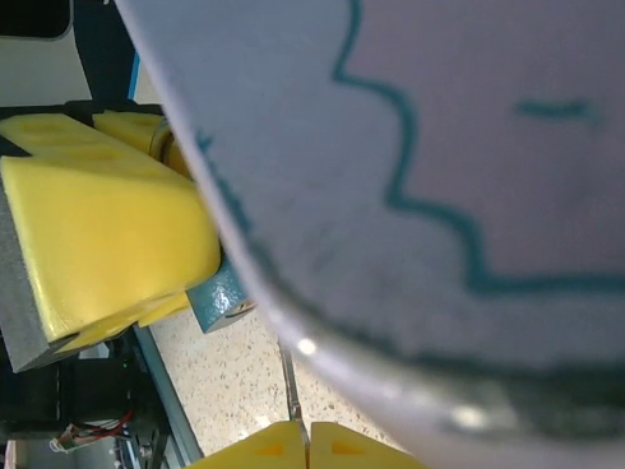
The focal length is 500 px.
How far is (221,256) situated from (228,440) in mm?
278

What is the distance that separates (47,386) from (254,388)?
0.242 metres

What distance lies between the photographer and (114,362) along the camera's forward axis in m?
0.483

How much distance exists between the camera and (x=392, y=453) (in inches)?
2.98

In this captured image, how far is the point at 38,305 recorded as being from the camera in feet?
0.296

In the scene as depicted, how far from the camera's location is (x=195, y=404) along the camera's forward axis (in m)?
0.381

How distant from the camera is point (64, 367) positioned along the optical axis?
1.502ft

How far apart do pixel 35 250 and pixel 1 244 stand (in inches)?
0.60

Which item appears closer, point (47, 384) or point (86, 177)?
point (86, 177)

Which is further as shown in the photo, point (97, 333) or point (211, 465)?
point (97, 333)

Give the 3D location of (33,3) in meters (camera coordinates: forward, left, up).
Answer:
(0.136, 0.075, 0.063)

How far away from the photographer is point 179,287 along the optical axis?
3.49 inches

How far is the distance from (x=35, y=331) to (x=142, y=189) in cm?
3.9

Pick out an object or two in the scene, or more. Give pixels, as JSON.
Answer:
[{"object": "key", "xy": [291, 386]}]

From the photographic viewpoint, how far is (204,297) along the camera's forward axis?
9.5 centimetres

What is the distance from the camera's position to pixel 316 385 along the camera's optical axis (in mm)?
251

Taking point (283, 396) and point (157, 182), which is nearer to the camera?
point (157, 182)

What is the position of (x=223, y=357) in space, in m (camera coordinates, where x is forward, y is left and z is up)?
(0.346, 0.062, -0.087)
